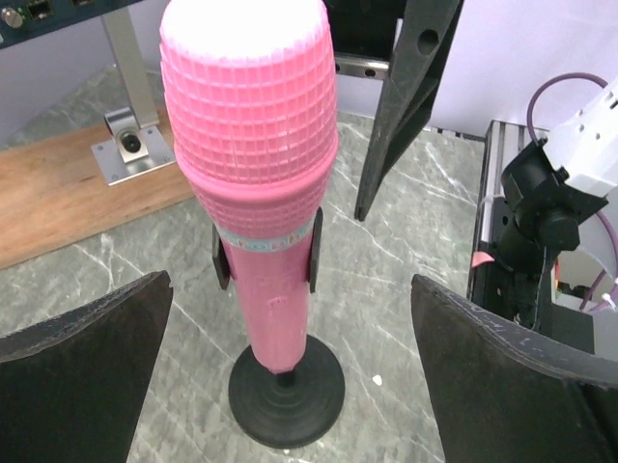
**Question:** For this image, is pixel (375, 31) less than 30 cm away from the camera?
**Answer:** Yes

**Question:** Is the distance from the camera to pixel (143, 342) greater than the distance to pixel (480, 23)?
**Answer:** No

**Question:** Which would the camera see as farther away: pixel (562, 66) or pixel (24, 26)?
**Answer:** pixel (562, 66)

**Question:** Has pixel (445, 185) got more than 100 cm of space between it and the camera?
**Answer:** No

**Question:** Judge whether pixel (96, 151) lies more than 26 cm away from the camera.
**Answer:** Yes

